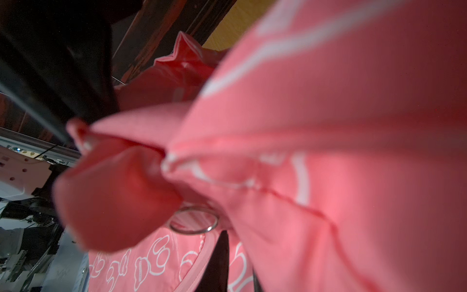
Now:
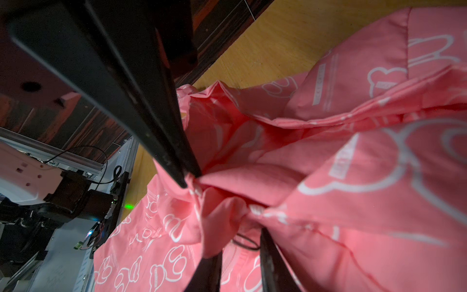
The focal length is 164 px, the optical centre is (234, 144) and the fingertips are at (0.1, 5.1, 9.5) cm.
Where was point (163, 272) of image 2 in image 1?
[147, 265]
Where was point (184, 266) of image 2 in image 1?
[167, 258]
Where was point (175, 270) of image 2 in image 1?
[158, 263]
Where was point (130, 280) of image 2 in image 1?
[119, 273]
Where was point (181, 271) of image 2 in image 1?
[164, 264]
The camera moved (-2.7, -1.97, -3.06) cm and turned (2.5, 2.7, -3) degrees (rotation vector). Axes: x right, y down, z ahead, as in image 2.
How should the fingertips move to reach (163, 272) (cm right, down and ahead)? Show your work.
Match in image 1: (147, 265)
Lens distortion: small
Corrected for the turn = (147, 265) rotated by (-2.5, -2.7, 3) degrees = (127, 275)
Shift in x = 127 - 163 = -36 px
Pixels from centre = 127 - 234 = -107 px
Depth = (focal length * move right - pixels from centre * move ahead) / shift = (164 * (-2.7) - (-107) * (-3.06)) / (-36) = (-442.8 - 327.42) / (-36) = -770.22 / (-36) = 21.4 cm
Right of the camera: about -9.2 cm
Down from the camera: about 15.5 cm
Offset = (right, down, depth) - fingertips = (-9.2, 15.5, 21.4) - (0.1, 5.1, 9.5) = (-9.3, 10.4, 11.9) cm
Between the fingers? no
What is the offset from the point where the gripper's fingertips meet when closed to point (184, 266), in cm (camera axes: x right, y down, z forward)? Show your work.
Match in image 1: (167, 258)
Lens distortion: small
Corrected for the turn = (167, 258) rotated by (-2.5, -2.7, 3) degrees = (149, 268)
Shift in x = 149 - 184 = -35 px
Pixels from centre = 149 - 234 = -85 px
Depth = (focal length * move right - pixels from centre * move ahead) / shift = (164 * (-2.7) - (-85) * (-3.06)) / (-35) = (-442.8 - 260.1) / (-35) = -702.9 / (-35) = 20.1 cm
Right of the camera: about -6.2 cm
Down from the camera: about 13.9 cm
Offset = (right, down, depth) - fingertips = (-6.2, 13.9, 20.1) - (0.1, 5.1, 9.5) = (-6.3, 8.8, 10.6) cm
Between the fingers? no
